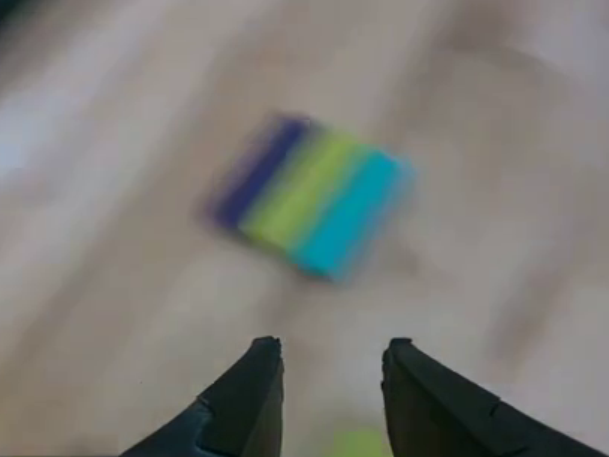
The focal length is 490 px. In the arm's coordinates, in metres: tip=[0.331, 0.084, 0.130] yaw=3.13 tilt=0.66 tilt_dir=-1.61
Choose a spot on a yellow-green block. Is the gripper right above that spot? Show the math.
Yellow-green block: pixel (283, 216)
Going straight down, the gripper lands at: (305, 396)
Offset right in the picture ≈ -0.012 m
Offset up in the picture ≈ 0.090 m
Picture right, in the arm's axes = (cos(yaw), sin(yaw)) = (cos(3.13), sin(3.13)) = (-1.000, 0.012)
Picture up, in the arm's axes = (-sin(yaw), cos(yaw)) = (-0.012, -1.000)
Move = offset right × picture right + offset up × picture up = -0.012 × (-1.000, 0.012) + 0.090 × (-0.012, -1.000) = (0.011, -0.090) m
New position = tip + move = (0.331, 0.084) + (0.011, -0.090) = (0.342, -0.006) m
Distance to move = √(0.011² + (-0.090)²) = 0.091 m
Lined up (within 0.02 m)? 0.091 ≥ 0.02, so no
